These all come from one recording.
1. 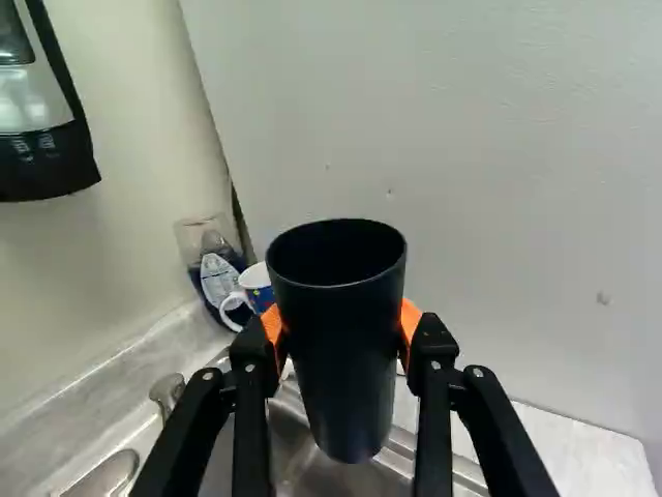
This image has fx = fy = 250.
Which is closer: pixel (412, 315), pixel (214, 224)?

Pixel (412, 315).

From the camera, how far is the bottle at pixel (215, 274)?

Approx. 0.400 metres.

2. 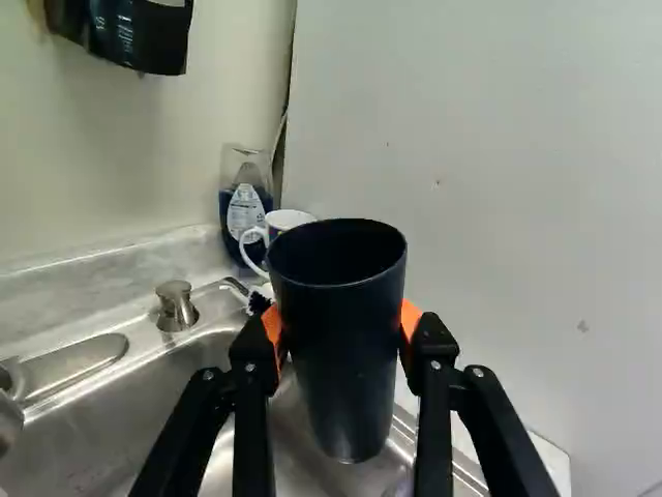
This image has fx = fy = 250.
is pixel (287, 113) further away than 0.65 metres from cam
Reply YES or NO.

NO.

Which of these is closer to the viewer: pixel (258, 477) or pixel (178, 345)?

Pixel (258, 477).

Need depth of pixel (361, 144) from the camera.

Approx. 0.358 metres.

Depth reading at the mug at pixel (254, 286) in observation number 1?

Approx. 0.366 metres.

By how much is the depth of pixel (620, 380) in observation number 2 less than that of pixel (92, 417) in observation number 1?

0.073 metres.

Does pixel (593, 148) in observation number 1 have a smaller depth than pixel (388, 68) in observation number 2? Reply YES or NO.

YES.

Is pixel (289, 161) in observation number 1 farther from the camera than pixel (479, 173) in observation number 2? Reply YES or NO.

YES.

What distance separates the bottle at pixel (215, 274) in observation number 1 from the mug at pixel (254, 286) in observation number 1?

Approx. 0.085 metres.

